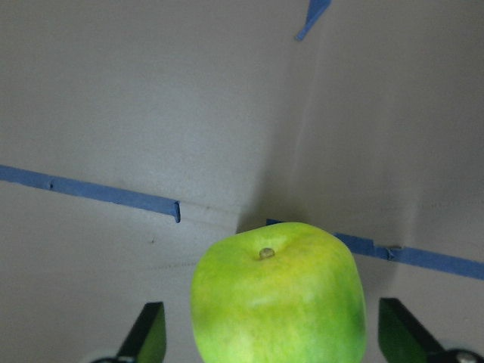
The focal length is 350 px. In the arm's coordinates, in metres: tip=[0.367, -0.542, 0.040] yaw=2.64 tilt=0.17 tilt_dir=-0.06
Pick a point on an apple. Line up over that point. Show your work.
Apple: pixel (278, 294)
Spot straight below the gripper: (269, 308)
Error right in the image: about 0.005 m
Error up in the image: about 0.020 m
Image right, in the arm's axes = (cos(yaw), sin(yaw)) = (cos(2.64), sin(2.64)) = (-0.877, 0.481)
Image up, in the arm's axes = (-sin(yaw), cos(yaw)) = (-0.481, -0.877)
Move = error right * image right + error up * image up = 0.005 * (-0.877, 0.481) + 0.020 * (-0.481, -0.877) = (-0.014, -0.015) m
Goal = tip + move = (0.367, -0.542) + (-0.014, -0.015) = (0.353, -0.557) m
Length of the move = sqrt((-0.014)^2 + (-0.015)^2) = 0.021 m
Lined up before moving (within 0.02 m)? 0.021 >= 0.02, so no
